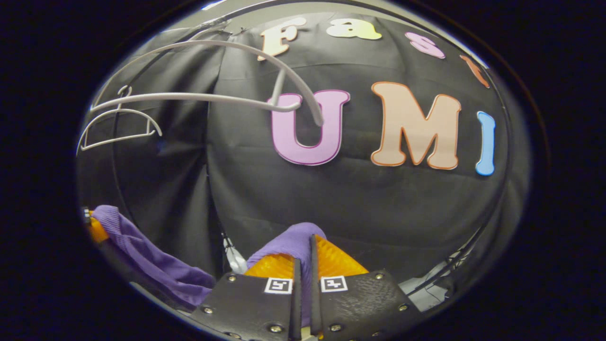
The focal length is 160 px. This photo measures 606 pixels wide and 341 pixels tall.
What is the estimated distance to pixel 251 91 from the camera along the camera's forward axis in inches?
19.68

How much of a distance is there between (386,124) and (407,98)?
12.6 centimetres

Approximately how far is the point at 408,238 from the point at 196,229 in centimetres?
90.8

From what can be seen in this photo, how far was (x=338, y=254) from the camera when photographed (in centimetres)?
9.7

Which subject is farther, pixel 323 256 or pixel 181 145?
pixel 181 145

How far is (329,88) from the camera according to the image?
0.409 meters

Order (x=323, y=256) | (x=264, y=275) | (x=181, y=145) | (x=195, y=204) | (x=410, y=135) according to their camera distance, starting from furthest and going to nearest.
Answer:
(x=195, y=204) → (x=181, y=145) → (x=410, y=135) → (x=323, y=256) → (x=264, y=275)

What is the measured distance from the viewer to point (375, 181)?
1.429ft

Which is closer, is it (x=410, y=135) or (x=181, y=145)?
(x=410, y=135)

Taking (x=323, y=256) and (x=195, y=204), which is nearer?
(x=323, y=256)

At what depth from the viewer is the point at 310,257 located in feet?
0.314

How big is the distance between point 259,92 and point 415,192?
0.707 m

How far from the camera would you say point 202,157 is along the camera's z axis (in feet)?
1.839

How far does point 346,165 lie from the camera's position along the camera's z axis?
45.6cm

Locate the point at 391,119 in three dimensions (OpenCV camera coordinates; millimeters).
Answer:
(262, -187, 363)

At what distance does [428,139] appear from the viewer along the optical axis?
0.346 metres

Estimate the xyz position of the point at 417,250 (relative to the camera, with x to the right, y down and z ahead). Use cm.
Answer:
(47.2, 35.7, 41.4)

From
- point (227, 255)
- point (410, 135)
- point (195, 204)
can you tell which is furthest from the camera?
point (227, 255)

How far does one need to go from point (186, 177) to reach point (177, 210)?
16.8 cm

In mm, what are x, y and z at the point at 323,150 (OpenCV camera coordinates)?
(64, -86, 471)

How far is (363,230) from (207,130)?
787 millimetres

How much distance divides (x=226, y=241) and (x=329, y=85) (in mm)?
978

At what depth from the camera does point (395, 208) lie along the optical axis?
42.7 cm
